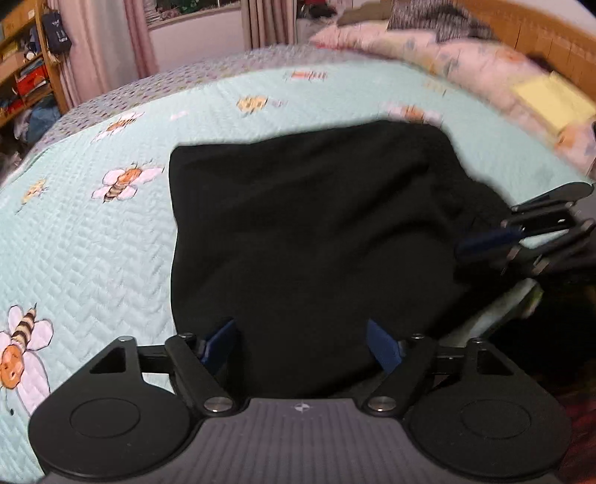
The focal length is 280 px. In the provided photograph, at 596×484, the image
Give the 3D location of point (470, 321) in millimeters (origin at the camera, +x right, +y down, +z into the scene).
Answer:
(148, 58, 208)

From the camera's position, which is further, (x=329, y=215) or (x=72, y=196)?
(x=72, y=196)

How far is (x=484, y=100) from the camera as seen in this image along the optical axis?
0.654 meters

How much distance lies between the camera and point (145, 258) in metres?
0.261

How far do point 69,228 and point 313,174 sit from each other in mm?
368

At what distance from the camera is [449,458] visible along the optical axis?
0.125 ft

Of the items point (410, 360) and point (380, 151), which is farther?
point (380, 151)

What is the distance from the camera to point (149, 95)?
2.600 ft

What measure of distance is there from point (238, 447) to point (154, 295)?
0.223 meters

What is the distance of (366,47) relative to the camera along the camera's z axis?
106.0cm

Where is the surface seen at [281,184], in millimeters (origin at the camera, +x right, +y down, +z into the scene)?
(-18, -63, 239)

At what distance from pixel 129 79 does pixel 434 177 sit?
247.4cm

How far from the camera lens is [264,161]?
267 mm

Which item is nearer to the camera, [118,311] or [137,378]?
[137,378]

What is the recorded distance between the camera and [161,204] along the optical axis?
12.61 inches

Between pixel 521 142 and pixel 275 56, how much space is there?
1111 mm

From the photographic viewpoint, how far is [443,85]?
0.721m
